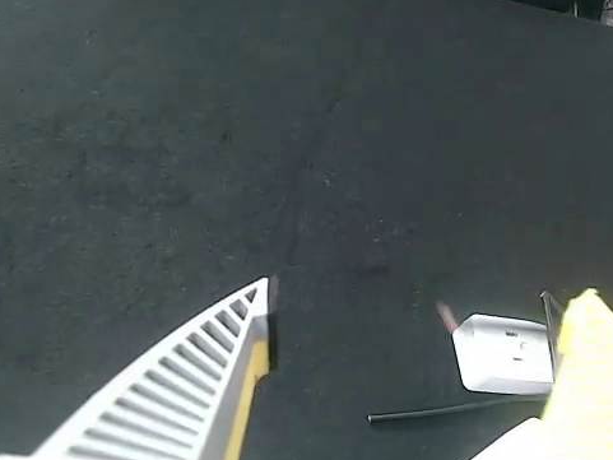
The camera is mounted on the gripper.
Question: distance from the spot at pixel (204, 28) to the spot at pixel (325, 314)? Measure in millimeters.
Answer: Approximately 202 millimeters

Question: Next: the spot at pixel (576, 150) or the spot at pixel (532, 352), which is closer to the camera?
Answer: The spot at pixel (532, 352)

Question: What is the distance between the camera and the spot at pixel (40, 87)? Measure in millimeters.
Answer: Approximately 328 millimeters

